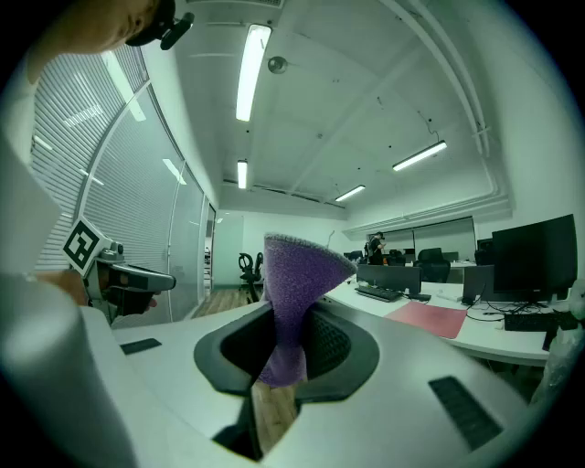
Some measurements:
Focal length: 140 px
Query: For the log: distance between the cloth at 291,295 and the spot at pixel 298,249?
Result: roughly 0.03 meters
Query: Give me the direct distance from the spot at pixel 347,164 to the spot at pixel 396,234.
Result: roughly 2.77 meters
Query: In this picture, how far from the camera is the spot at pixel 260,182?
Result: roughly 4.61 meters
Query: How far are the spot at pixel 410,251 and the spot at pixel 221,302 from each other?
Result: roughly 5.35 meters
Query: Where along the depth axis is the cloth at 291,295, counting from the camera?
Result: roughly 0.08 meters
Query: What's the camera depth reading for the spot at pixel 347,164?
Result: roughly 3.36 meters
